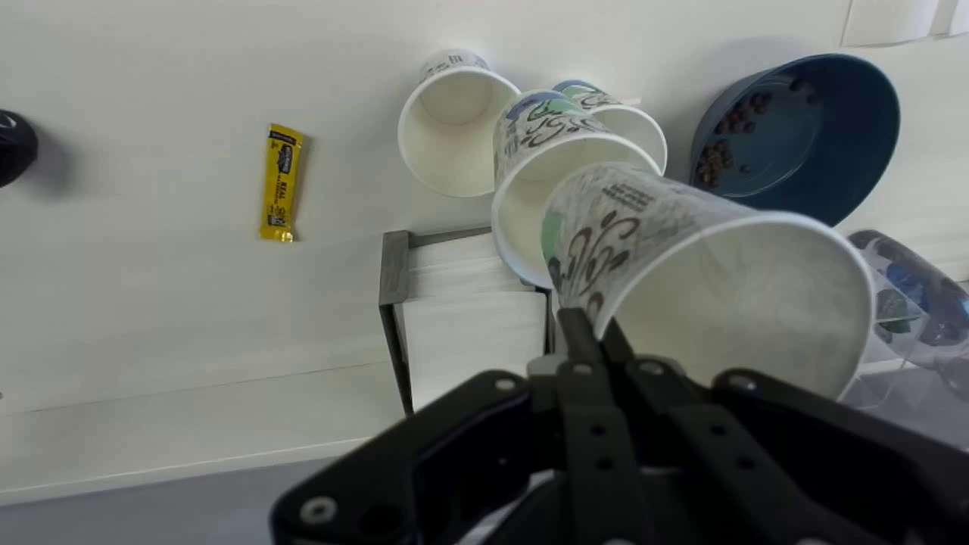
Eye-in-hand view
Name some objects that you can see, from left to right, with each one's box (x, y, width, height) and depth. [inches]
black round object: [0, 110, 38, 77], 16.0 in
yellow condiment packet: [260, 124, 44, 118], 18.0 in
white paper napkin: [403, 291, 143, 119], 19.5 in
white paper napkin: [409, 233, 89, 36], 20.0 in
white paper napkin: [409, 257, 125, 41], 18.9 in
blue bowl: [690, 54, 210, 172], 20.1 in
clear plastic container: [841, 231, 128, 217], 21.7 in

